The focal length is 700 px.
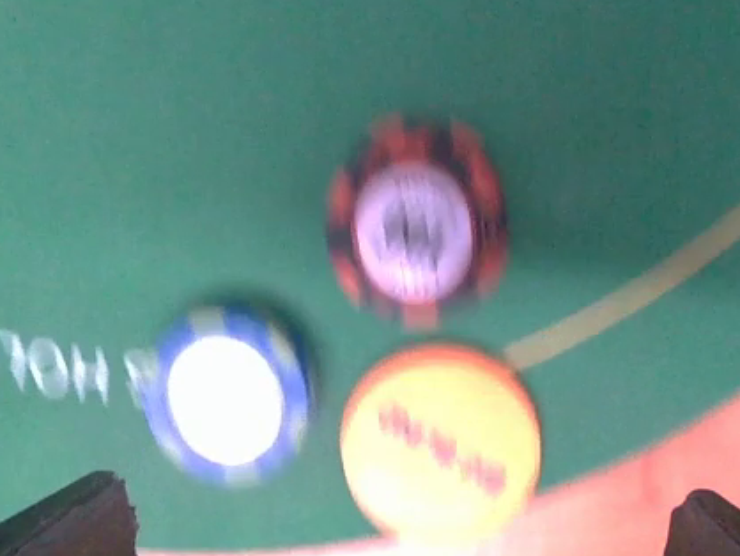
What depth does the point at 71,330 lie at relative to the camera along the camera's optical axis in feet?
0.57

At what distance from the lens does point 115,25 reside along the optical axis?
0.535ft

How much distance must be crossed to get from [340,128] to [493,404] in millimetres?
75

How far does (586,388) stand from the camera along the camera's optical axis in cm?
16.7

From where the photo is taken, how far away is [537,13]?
0.15 meters

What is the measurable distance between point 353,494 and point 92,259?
8.7 cm

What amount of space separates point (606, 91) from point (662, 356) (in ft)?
0.21

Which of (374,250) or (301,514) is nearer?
(374,250)

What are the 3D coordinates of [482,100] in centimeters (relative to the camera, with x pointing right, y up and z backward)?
(2.6, 4.1, -15.9)

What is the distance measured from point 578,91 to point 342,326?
7.8cm

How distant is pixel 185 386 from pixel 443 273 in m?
0.07

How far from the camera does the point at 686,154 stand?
0.16 m

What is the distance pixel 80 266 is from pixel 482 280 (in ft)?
0.32

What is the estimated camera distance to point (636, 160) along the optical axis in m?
0.16

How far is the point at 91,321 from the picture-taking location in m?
0.17

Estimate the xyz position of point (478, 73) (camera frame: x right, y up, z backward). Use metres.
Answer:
(0.025, 0.047, -0.158)

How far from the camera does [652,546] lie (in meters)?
0.17

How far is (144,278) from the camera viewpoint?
0.563 feet

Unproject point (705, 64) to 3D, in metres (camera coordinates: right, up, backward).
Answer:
(0.076, 0.049, -0.154)

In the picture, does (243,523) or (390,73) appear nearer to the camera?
(390,73)
